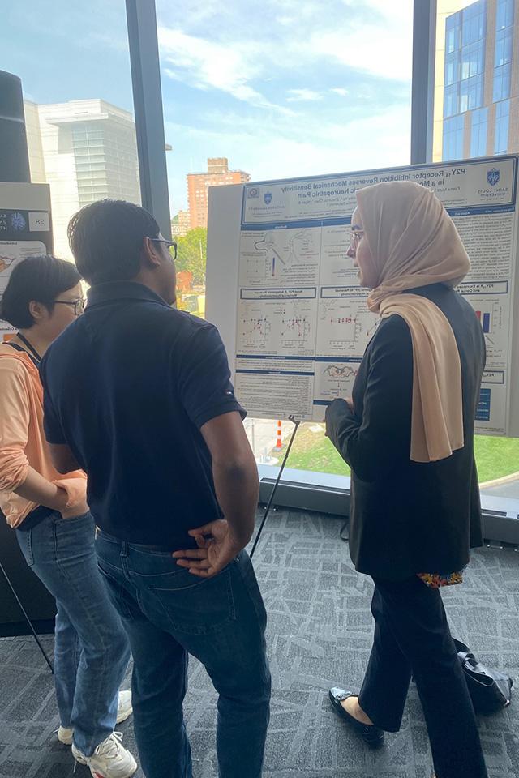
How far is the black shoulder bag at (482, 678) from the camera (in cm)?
165.8
